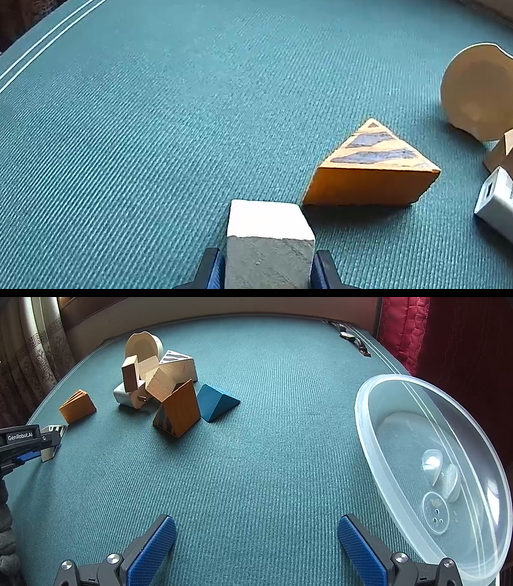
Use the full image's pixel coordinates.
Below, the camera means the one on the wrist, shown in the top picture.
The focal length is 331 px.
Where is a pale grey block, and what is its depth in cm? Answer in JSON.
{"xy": [269, 270], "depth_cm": 10.7}
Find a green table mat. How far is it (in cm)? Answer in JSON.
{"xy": [105, 131], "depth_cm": 16.4}
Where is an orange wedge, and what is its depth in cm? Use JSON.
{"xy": [372, 167], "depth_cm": 12.8}
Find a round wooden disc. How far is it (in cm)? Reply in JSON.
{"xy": [486, 90], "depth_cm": 17.3}
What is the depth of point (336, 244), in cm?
14.0
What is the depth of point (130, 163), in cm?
15.4
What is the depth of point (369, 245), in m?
0.142
